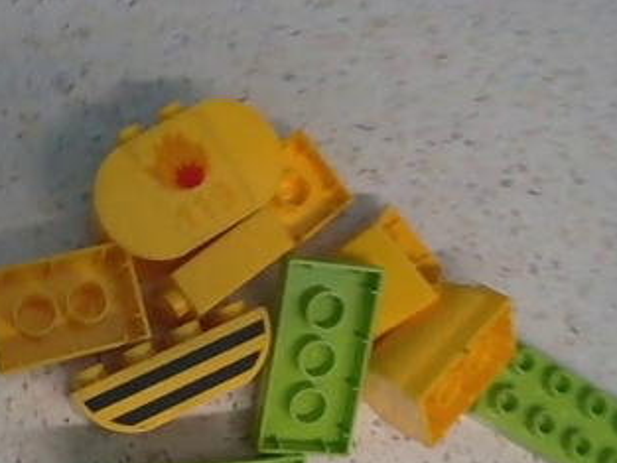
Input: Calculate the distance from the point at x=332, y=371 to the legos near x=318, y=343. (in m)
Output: 0.011 m
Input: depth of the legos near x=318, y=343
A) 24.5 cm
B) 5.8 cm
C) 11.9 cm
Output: A
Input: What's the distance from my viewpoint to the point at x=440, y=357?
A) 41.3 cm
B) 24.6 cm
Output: B
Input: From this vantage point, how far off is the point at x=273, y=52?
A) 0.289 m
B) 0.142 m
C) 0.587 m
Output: A
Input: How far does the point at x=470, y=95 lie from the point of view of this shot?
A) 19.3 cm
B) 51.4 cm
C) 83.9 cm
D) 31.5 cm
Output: D
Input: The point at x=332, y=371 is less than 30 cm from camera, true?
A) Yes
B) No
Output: A
